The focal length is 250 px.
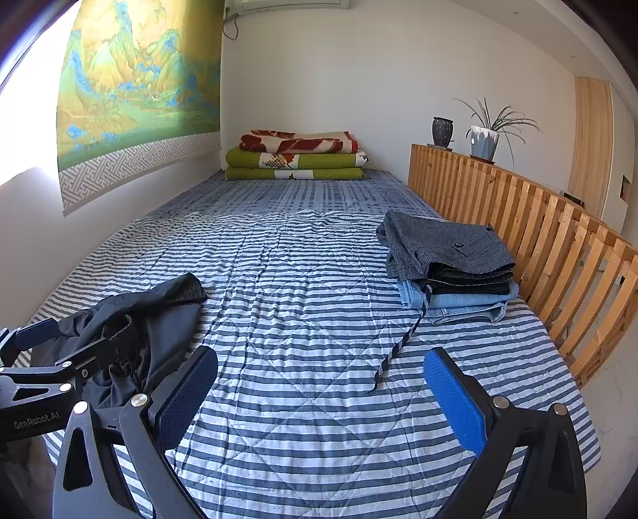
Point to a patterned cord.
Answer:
(402, 339)

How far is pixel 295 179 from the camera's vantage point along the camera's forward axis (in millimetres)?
1309

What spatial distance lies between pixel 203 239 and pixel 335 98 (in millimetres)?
1348

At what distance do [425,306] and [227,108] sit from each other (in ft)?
5.702

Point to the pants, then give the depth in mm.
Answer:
(132, 331), 291 mm

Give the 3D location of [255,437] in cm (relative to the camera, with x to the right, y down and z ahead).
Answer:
(-7.2, 18.6, 22.6)

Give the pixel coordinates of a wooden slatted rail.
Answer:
(538, 240)

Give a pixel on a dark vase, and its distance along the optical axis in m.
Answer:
(443,131), 0.944 m

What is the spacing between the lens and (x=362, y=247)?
1.947 ft

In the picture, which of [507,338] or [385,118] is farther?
[385,118]

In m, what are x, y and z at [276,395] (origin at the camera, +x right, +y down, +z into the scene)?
(-0.052, 0.153, 0.276)

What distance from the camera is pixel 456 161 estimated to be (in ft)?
2.427

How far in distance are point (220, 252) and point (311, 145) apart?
94.7 cm

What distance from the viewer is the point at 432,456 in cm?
19.6

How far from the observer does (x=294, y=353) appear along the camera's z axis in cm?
33.3

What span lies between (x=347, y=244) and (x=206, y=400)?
0.473 m

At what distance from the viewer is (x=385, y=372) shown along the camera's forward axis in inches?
11.92

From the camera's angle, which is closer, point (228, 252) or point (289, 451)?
point (289, 451)

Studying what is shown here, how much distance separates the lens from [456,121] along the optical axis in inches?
52.17

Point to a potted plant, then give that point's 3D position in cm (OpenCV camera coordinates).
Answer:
[485, 140], at (62.8, -49.9, 65.9)

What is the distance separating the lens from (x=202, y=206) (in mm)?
946

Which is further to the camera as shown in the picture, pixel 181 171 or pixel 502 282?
pixel 181 171
